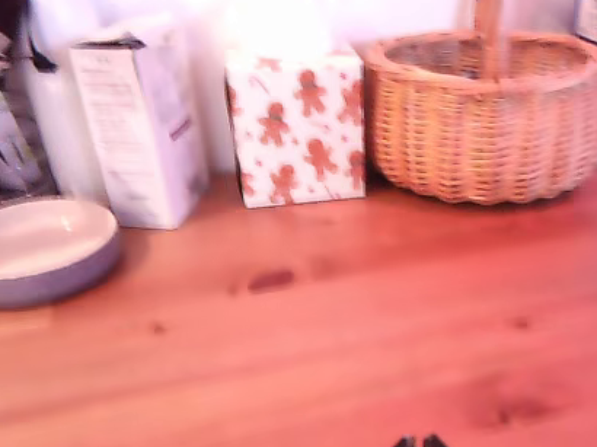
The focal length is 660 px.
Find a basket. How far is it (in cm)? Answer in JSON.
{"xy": [488, 115], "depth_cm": 53.2}
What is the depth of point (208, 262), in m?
0.520
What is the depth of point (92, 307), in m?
0.467
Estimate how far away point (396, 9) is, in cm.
63.7
